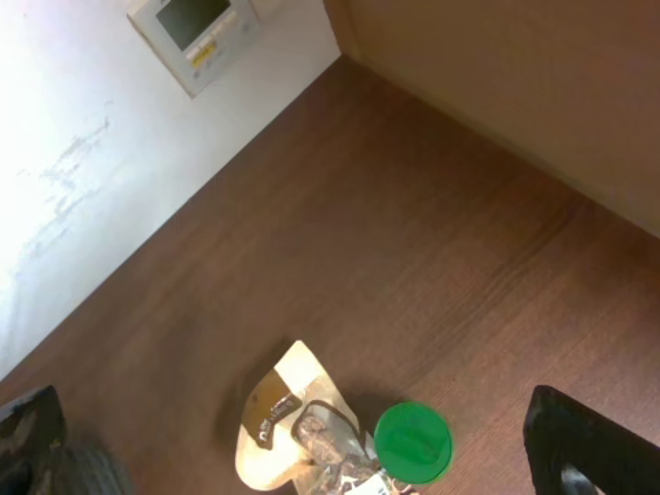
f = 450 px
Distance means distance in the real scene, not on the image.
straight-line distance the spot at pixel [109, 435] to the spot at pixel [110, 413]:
27 mm
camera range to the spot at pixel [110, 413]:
560 mm
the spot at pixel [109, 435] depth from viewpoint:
548 mm
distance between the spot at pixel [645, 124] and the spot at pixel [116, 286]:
653 mm
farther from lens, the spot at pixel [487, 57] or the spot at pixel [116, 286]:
The spot at pixel [116, 286]
